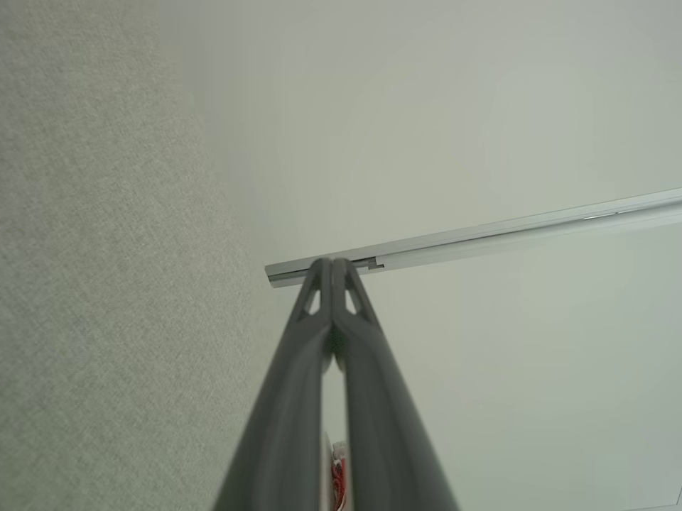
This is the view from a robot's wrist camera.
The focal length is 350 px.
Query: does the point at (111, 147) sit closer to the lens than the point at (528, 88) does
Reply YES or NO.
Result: YES
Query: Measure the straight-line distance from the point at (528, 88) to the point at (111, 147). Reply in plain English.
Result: ~64 centimetres
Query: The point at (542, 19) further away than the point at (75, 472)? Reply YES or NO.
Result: YES
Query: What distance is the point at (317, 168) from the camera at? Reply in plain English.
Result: 69 centimetres.
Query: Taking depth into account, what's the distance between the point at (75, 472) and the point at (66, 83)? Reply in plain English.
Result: The distance is about 21 centimetres.
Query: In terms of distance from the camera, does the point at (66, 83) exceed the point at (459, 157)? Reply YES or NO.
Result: NO
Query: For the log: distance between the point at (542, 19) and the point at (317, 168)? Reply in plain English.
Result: 46 centimetres
